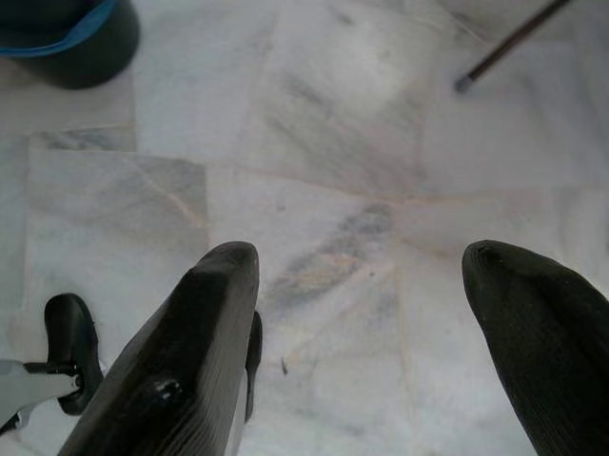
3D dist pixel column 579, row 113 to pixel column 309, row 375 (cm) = 81.0
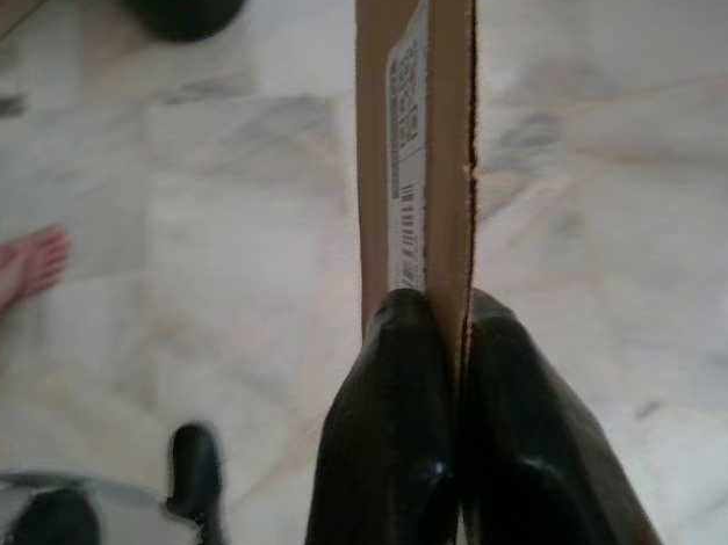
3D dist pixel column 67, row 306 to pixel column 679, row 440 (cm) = 91.8
